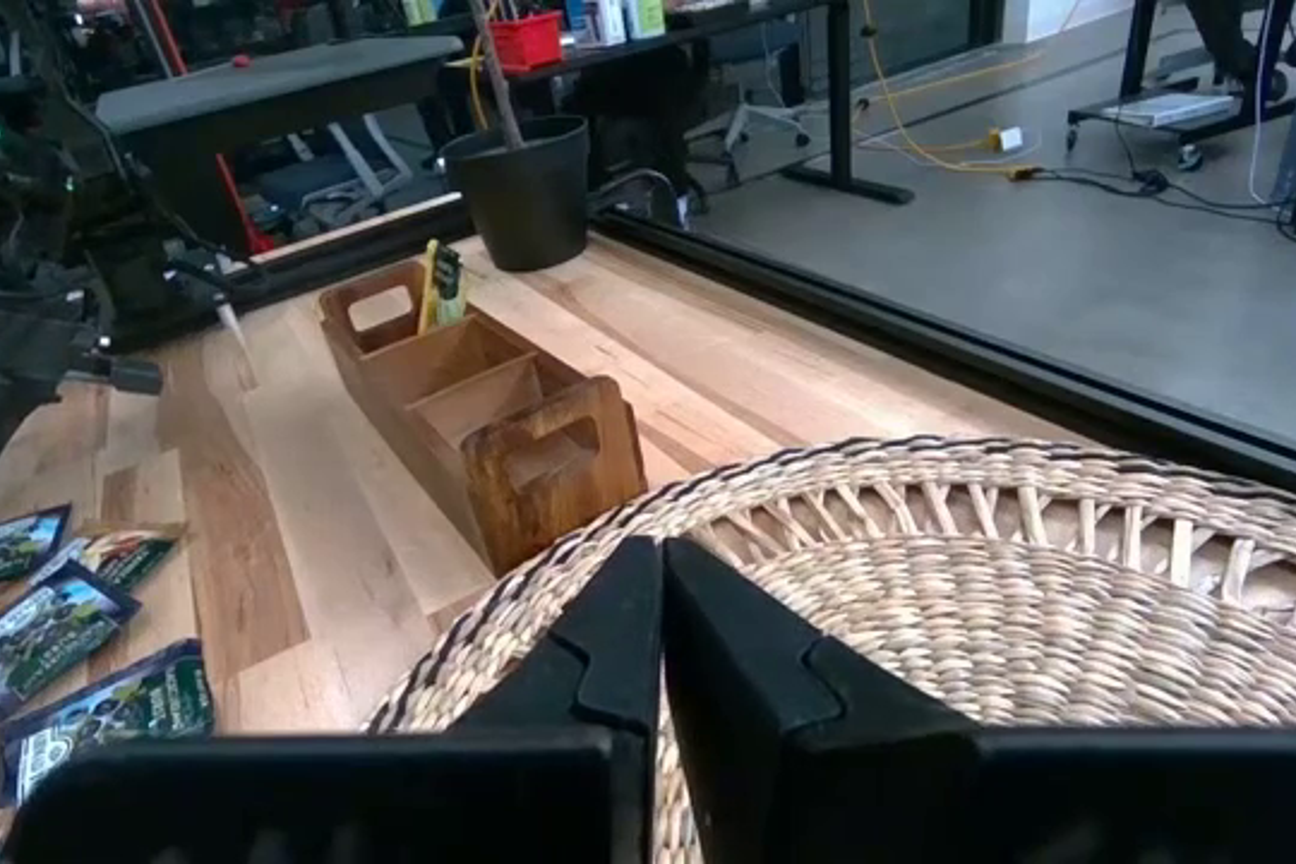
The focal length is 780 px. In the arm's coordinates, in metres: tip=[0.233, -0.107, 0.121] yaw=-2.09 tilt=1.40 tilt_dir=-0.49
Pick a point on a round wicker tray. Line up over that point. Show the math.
Round wicker tray: at (1086, 586)
Where the gripper would land: below the picture
Offset right in the picture: about 0.129 m
Offset up in the picture: about 0.112 m
Picture right, in the arm's axes = (cos(yaw), sin(yaw)) = (cos(-2.09), sin(-2.09)) = (-0.496, -0.868)
Picture up, in the arm's axes = (-sin(yaw), cos(yaw)) = (0.868, -0.496)
Move = offset right * picture right + offset up * picture up = 0.129 * (-0.496, -0.868) + 0.112 * (0.868, -0.496) = (0.033, -0.168) m
Target = tip + move = (0.233, -0.107) + (0.033, -0.168) = (0.266, -0.275) m
Length of the move = sqrt(0.033^2 + (-0.168)^2) = 0.171 m
Lined up before the move (within 0.02 m)? 0.171 >= 0.02, so no
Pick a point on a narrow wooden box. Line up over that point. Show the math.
Narrow wooden box: at (510, 430)
Where the gripper would land: below the picture
Offset right in the picture: about -0.061 m
Offset up in the picture: about 0.186 m
Picture right, in the arm's axes = (cos(yaw), sin(yaw)) = (cos(-2.09), sin(-2.09)) = (-0.496, -0.868)
Picture up, in the arm's axes = (-sin(yaw), cos(yaw)) = (0.868, -0.496)
Move = offset right * picture right + offset up * picture up = -0.061 * (-0.496, -0.868) + 0.186 * (0.868, -0.496) = (0.192, -0.039) m
Target = tip + move = (0.233, -0.107) + (0.192, -0.039) = (0.425, -0.146) m
Length of the move = sqrt(0.192^2 + (-0.039)^2) = 0.196 m
Lined up before the move (within 0.02 m)? 0.196 >= 0.02, so no
